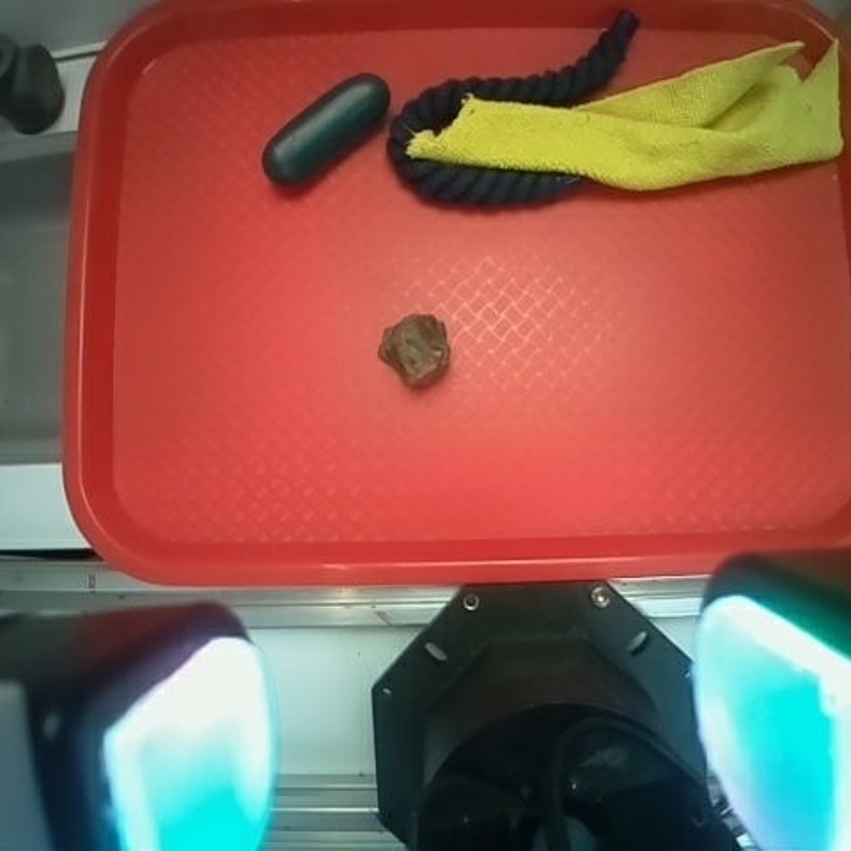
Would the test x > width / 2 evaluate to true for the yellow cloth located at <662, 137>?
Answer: yes
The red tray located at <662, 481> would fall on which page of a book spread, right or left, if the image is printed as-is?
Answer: right
